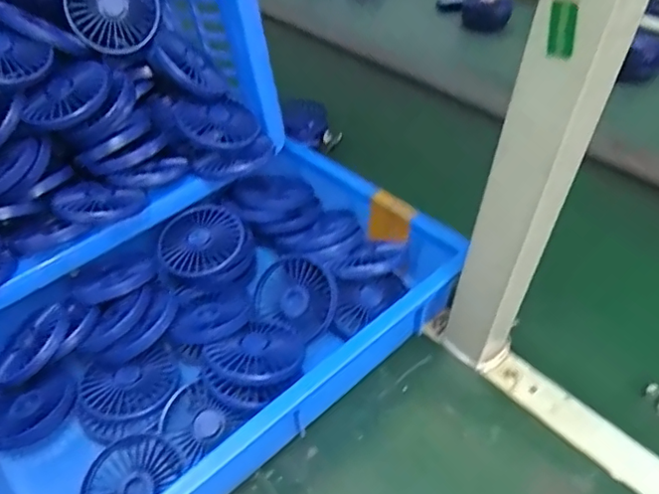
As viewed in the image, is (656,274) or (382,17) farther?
(382,17)

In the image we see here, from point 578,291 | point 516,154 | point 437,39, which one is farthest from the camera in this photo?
point 437,39

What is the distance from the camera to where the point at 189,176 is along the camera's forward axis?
1.835 ft

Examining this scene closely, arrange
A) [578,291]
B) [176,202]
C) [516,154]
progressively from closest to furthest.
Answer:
1. [516,154]
2. [176,202]
3. [578,291]

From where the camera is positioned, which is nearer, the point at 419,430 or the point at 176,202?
the point at 419,430

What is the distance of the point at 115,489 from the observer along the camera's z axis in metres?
0.423

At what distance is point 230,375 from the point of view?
0.450 metres

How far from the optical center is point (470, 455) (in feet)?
1.492

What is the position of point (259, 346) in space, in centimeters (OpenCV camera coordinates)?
(-6.1, 8.6, 47.7)

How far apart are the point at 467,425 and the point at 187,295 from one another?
282 mm

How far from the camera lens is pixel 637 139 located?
0.733 metres

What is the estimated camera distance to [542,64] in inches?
13.11

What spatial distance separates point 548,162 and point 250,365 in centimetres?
27.1

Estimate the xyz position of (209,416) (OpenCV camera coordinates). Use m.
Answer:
(-0.101, 0.142, 0.457)

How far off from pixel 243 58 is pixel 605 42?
353 mm

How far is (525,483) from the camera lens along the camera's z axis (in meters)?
0.442

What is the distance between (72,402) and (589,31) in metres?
0.466

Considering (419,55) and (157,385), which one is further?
(419,55)

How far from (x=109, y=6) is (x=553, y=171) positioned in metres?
0.421

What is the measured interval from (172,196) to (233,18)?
0.180 meters

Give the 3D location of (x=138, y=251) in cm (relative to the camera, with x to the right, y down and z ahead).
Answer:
(-19.3, 0.5, 55.3)

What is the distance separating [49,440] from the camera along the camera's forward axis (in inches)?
18.02

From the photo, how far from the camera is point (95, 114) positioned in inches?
19.67
